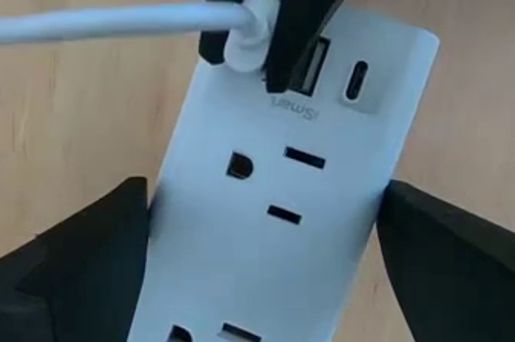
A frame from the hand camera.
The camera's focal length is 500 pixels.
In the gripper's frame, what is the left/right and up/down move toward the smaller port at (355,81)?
1.9 cm right / 2.9 cm up
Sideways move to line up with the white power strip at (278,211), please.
0.3 cm right
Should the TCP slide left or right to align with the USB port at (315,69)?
right
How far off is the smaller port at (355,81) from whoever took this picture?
10.1 cm
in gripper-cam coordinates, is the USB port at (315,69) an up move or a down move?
up
